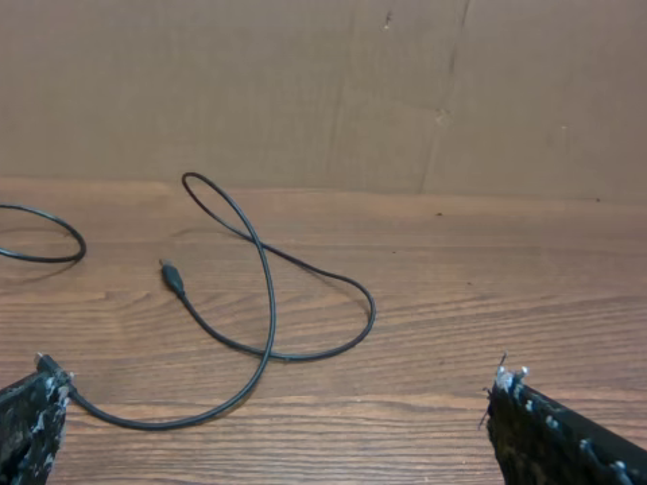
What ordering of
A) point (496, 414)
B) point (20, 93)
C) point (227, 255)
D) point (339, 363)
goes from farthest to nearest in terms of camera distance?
point (20, 93) > point (227, 255) > point (339, 363) > point (496, 414)

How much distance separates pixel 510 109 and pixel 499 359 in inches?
15.90

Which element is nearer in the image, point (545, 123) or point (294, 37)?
point (294, 37)

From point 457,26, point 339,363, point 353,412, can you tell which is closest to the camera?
point 353,412

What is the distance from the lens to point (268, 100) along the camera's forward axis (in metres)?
0.564

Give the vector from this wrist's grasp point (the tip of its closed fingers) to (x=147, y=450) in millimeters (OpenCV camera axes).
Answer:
(-96, 91, 158)

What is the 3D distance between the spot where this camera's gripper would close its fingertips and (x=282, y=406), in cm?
21.7

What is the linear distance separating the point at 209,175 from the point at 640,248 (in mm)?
575

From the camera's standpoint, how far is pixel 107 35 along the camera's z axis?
49.1cm

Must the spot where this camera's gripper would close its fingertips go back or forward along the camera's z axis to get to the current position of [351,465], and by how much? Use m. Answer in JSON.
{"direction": "forward", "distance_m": 0.173}

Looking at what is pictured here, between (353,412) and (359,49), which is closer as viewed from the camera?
(353,412)

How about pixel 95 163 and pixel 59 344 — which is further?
pixel 95 163

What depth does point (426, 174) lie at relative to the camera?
66.0 cm

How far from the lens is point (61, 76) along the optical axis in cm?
50.1

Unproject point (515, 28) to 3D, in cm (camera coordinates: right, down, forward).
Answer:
(24.6, -27.5, 58.5)

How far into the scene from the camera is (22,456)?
0.077 m

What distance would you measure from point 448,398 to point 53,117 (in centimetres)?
54.5

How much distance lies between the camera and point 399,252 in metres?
0.506

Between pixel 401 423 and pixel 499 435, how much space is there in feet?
0.726

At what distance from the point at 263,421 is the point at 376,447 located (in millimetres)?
74

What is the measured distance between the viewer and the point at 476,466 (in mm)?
281

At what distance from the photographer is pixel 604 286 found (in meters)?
0.502

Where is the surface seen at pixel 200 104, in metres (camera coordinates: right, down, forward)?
(-0.159, -0.177, 0.549)

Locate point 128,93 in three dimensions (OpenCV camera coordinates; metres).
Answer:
(-0.243, -0.186, 0.525)

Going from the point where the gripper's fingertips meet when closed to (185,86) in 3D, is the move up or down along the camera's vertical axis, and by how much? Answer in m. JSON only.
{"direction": "up", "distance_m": 0.230}

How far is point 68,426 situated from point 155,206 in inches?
12.37

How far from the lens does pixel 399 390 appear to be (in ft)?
1.070
